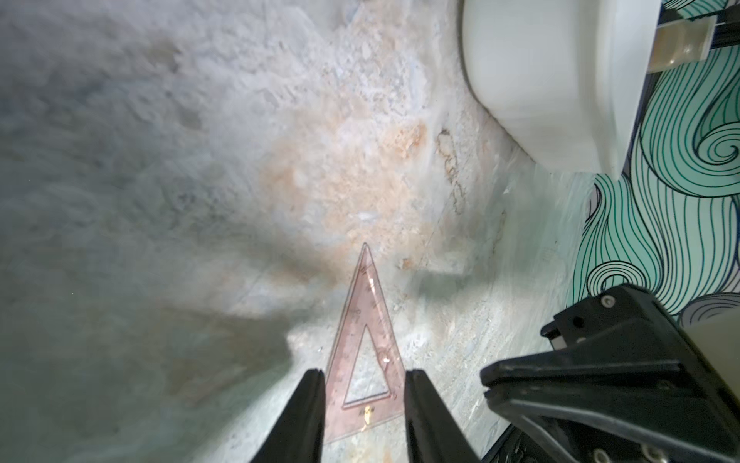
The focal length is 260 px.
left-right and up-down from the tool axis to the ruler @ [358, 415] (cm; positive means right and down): (-0.3, 5.1)
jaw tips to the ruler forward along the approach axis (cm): 1.9
